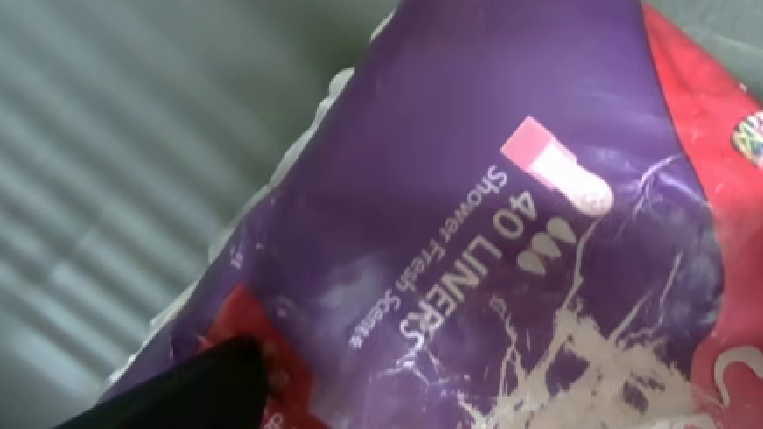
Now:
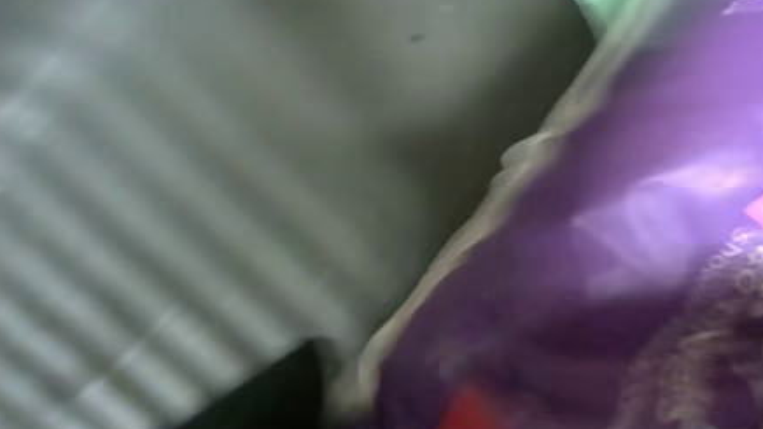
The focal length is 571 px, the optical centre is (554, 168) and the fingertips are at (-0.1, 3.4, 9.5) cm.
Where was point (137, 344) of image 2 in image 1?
[91, 229]
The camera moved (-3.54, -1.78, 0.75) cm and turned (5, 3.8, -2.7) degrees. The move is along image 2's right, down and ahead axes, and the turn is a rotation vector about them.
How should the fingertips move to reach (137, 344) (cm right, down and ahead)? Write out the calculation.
Match in image 1: (91, 229)
Lens distortion: small
Without the rotation = (91, 229) rotated by (-5, -3.8, 2.7) degrees = (14, 261)
Disparity in x = 14 - 137 = -123 px
Pixels from centre = 14 - 554 = -540 px
Depth = (focal length × move right - pixels from centre × move ahead) / disparity = (571 × (-3.54) - (-540) × 0.75) / (-123) = (-2021.34 - (-405)) / (-123) = -1616.34 / (-123) = 13.1 cm
Right of the camera ≈ -9.7 cm
Down from the camera ≈ 4.1 cm
Offset = (right, down, depth) - fingertips = (-9.7, 4.1, 13.1) - (-0.1, 3.4, 9.5) = (-9.6, 0.7, 3.6) cm
Is that point where the fingertips would close? no
